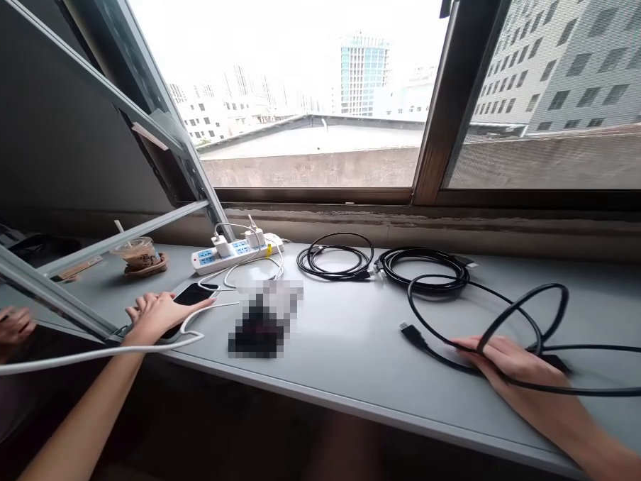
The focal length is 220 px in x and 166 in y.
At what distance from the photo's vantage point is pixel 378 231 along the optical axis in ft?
1.916

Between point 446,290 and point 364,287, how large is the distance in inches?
5.46

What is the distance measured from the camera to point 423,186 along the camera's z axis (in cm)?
50.0

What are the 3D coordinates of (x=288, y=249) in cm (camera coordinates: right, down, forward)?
(-8.6, 3.1, 57.5)

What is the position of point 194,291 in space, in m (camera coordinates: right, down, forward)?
(-0.268, 0.143, 0.450)

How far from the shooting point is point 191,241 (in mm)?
708

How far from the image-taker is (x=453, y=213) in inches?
20.82

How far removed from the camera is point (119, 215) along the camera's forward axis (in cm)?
80.2

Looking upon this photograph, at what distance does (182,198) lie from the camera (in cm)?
72.4

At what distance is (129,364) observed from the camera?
0.249 meters

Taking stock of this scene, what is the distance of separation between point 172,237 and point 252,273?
411 millimetres

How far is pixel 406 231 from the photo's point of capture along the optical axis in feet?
1.860

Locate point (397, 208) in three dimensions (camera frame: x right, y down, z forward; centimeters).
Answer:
(18.0, -10.2, 54.7)

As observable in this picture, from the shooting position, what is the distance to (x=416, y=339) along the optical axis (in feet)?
1.087
